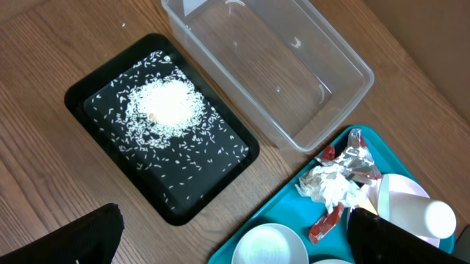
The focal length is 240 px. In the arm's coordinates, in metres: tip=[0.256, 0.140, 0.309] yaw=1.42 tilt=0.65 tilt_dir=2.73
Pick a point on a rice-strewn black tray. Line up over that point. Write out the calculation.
Rice-strewn black tray: pixel (180, 172)
Where the gripper would land: (199, 183)
Offset right in the picture: about -0.031 m
Offset up in the picture: about 0.018 m
Picture right, in the arm's axes = (cos(yaw), sin(yaw)) = (cos(1.42), sin(1.42)) = (0.150, 0.989)
Picture up, in the arm's axes = (-sin(yaw), cos(yaw)) = (-0.989, 0.150)
Move = offset right * picture right + offset up * picture up = -0.031 * (0.150, 0.989) + 0.018 * (-0.989, 0.150) = (-0.022, -0.028) m
Goal = tip + move = (0.256, 0.140) + (-0.022, -0.028) = (0.234, 0.112) m
Length of the move = sqrt((-0.022)^2 + (-0.028)^2) = 0.036 m
Lined up to begin with (within 0.02 m)? 0.036 >= 0.02, so no
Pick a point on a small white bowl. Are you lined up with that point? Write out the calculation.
Small white bowl: pixel (272, 245)
Where the gripper would land: (199, 183)
Offset right in the picture: about 0.125 m
Offset up in the picture: about -0.103 m
Picture right, in the arm's axes = (cos(yaw), sin(yaw)) = (cos(1.42), sin(1.42)) = (0.150, 0.989)
Picture up, in the arm's axes = (-sin(yaw), cos(yaw)) = (-0.989, 0.150)
Move = offset right * picture right + offset up * picture up = 0.125 * (0.150, 0.989) + (-0.103) * (-0.989, 0.150) = (0.121, 0.108) m
Goal = tip + move = (0.256, 0.140) + (0.121, 0.108) = (0.377, 0.248) m
Length of the move = sqrt(0.121^2 + 0.108^2) = 0.162 m
Lined up (within 0.02 m)? 0.162 >= 0.02, so no
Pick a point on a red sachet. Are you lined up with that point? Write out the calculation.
Red sachet: pixel (327, 222)
Where the gripper would land: (199, 183)
Offset right in the picture: about 0.220 m
Offset up in the picture: about -0.067 m
Picture right, in the arm's axes = (cos(yaw), sin(yaw)) = (cos(1.42), sin(1.42)) = (0.150, 0.989)
Picture up, in the arm's axes = (-sin(yaw), cos(yaw)) = (-0.989, 0.150)
Move = offset right * picture right + offset up * picture up = 0.220 * (0.150, 0.989) + (-0.067) * (-0.989, 0.150) = (0.099, 0.208) m
Goal = tip + move = (0.256, 0.140) + (0.099, 0.208) = (0.355, 0.348) m
Length of the move = sqrt(0.099^2 + 0.208^2) = 0.230 m
Lined up (within 0.02 m)? 0.230 >= 0.02, so no
